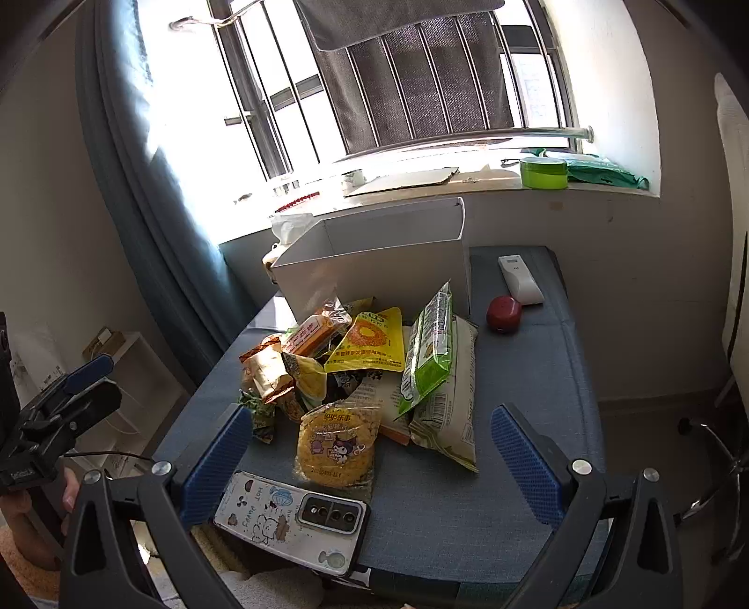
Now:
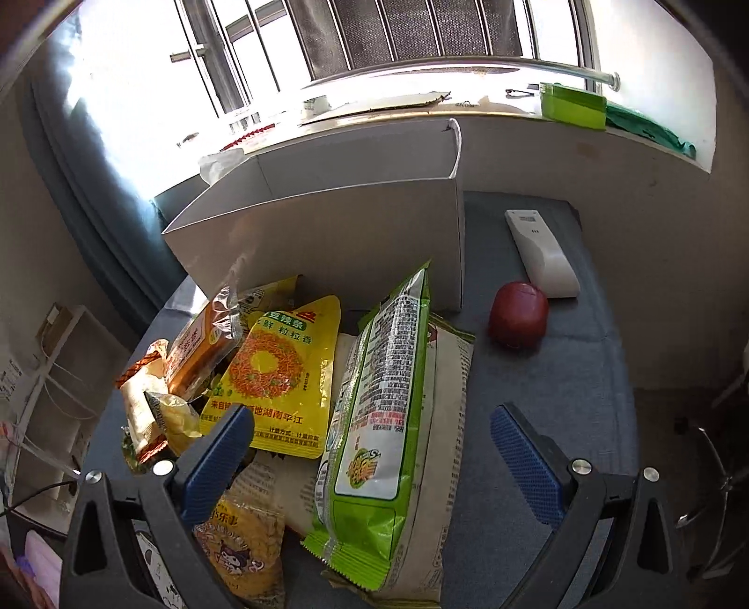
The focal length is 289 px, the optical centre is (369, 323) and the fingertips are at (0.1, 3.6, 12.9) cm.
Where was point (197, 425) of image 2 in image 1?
[323, 369]
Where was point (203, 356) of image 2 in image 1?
[323, 334]
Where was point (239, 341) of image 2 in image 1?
[350, 324]
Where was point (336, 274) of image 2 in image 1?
[395, 296]
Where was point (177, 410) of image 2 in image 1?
[309, 361]
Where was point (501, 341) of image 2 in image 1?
[494, 328]
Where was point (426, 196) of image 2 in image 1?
[443, 252]
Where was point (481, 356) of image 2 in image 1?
[483, 335]
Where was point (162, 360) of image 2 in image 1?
[281, 343]
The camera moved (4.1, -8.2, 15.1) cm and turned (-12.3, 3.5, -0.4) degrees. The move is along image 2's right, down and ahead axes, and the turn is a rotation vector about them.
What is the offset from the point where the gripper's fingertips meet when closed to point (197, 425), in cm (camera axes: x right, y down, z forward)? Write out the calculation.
In image 1: (323, 369)
Lens distortion: too large to triangulate
Depth by eye ≈ 15.2 cm
Right of the camera ≈ -10.9 cm
Down from the camera ≈ 6.5 cm
Offset = (right, down, depth) - fingertips = (-10.9, 6.5, 15.2) - (0.1, 3.6, 12.9) = (-11.0, 2.9, 2.3) cm
Is that point where the fingertips would close? no
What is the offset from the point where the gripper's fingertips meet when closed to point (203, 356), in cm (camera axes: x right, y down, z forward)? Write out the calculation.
In image 1: (323, 334)
Lens distortion: too large to triangulate
Depth by eye ≈ 17.9 cm
Right of the camera ≈ -11.7 cm
Down from the camera ≈ 2.3 cm
Offset = (right, down, depth) - fingertips = (-11.7, 2.3, 17.9) - (0.1, 3.6, 12.9) = (-11.8, -1.3, 5.0) cm
Is that point where the fingertips would close? no
